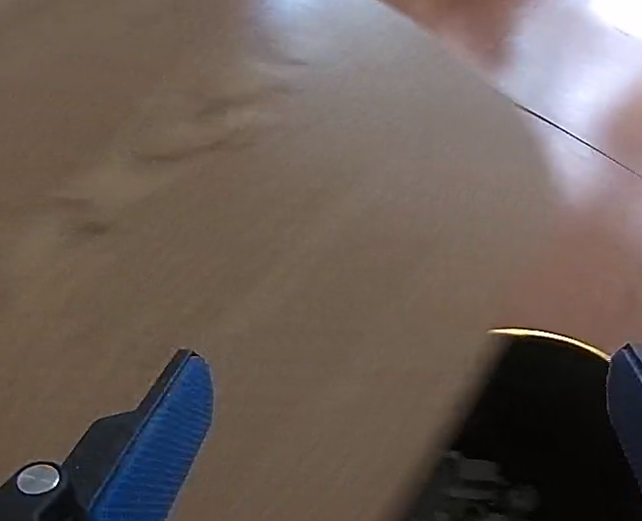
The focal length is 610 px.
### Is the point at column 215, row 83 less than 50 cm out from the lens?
yes

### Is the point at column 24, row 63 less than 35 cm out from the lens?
yes

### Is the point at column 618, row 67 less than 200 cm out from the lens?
yes

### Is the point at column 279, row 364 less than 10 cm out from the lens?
no

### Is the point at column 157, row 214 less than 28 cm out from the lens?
yes

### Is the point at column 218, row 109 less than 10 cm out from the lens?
no

